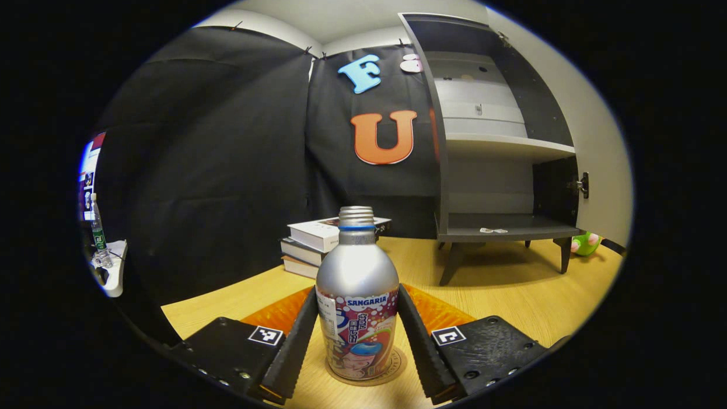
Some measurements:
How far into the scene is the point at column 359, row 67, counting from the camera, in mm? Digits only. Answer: 821
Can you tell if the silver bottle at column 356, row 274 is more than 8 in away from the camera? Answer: no
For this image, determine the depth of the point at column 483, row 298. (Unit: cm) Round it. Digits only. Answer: 28
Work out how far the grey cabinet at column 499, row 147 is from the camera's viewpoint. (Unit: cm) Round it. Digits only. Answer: 28
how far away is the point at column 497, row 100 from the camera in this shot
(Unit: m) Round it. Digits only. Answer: 0.43
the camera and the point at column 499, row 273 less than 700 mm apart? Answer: yes
